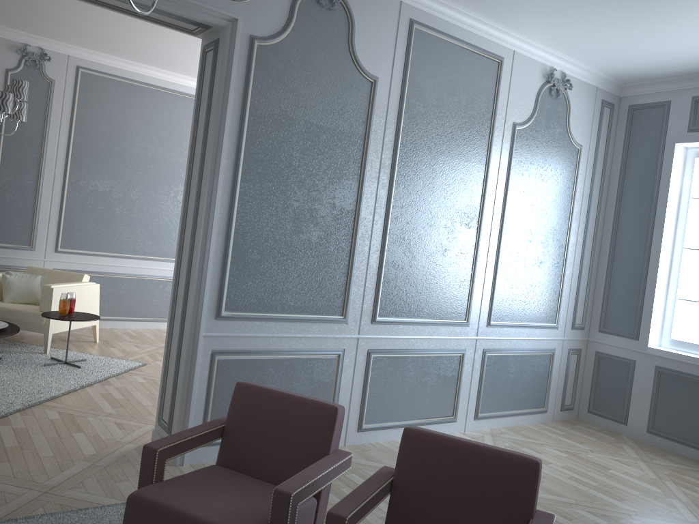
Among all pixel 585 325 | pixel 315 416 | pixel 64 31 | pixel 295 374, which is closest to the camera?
pixel 315 416

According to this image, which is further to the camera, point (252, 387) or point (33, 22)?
point (33, 22)

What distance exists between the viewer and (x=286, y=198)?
10.6 feet

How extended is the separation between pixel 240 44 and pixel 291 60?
291 mm

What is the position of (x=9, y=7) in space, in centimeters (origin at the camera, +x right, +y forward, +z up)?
(-275, 490, 197)

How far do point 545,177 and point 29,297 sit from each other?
14.5 feet

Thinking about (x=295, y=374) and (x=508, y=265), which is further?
(x=508, y=265)

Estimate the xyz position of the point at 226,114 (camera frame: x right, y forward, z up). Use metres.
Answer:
(-0.61, 2.99, 0.68)

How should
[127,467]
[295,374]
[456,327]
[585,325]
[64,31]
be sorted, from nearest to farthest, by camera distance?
[127,467], [295,374], [456,327], [585,325], [64,31]

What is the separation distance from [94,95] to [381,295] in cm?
404

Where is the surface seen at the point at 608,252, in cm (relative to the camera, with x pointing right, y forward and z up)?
(210, 490, -1)

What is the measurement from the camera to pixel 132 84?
6221 mm

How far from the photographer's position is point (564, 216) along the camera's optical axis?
4652mm

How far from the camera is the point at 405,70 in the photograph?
143 inches

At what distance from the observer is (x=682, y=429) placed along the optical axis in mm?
4319

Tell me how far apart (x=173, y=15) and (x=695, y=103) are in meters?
3.73

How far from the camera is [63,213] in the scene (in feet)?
19.5

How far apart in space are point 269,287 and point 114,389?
5.55 feet

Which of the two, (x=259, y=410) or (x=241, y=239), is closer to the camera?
(x=259, y=410)

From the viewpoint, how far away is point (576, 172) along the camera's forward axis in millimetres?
4679

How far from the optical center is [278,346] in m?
3.29

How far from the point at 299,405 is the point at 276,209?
129 centimetres

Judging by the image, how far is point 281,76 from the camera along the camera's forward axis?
10.4 feet
